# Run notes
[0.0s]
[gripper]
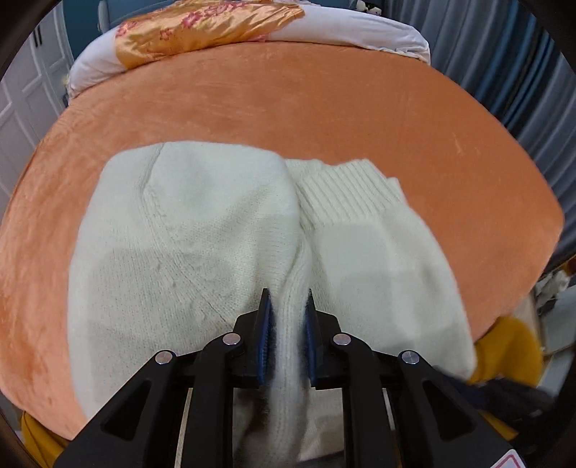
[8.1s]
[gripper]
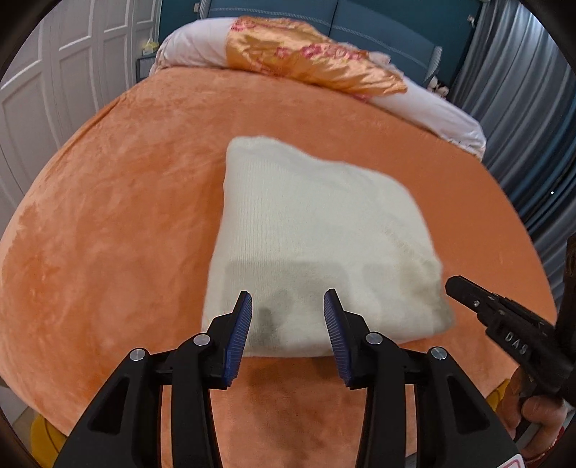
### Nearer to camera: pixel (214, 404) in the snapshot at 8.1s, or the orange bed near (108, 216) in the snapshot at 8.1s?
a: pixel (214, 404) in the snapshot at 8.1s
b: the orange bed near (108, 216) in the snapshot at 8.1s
a: pixel (214, 404) in the snapshot at 8.1s

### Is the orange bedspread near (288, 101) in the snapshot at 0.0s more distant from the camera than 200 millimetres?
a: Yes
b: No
a: Yes

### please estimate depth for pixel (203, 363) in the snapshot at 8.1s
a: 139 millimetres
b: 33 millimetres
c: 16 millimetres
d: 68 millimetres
d: 68 millimetres

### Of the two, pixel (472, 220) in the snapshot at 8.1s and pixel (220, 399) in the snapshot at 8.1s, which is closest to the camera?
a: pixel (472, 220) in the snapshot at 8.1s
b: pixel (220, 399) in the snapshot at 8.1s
b: pixel (220, 399) in the snapshot at 8.1s

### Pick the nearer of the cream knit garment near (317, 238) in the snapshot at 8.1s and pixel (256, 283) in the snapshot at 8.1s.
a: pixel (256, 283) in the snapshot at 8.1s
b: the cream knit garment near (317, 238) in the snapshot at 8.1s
a: pixel (256, 283) in the snapshot at 8.1s

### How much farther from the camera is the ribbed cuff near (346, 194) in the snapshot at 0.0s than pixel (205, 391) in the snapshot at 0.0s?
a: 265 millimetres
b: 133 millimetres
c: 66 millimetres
b: 133 millimetres

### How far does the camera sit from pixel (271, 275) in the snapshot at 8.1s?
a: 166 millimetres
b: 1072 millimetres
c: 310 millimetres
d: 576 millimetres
a: 166 millimetres

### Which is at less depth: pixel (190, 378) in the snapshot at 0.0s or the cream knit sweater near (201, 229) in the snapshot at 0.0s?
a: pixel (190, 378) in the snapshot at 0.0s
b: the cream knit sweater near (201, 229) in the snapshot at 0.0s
a: pixel (190, 378) in the snapshot at 0.0s

